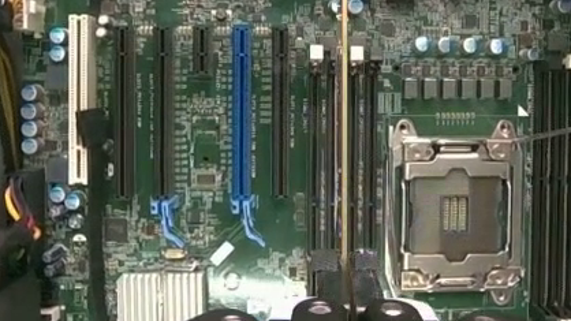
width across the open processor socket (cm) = 7.6
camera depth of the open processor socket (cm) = 29.3
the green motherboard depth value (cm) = 28.7
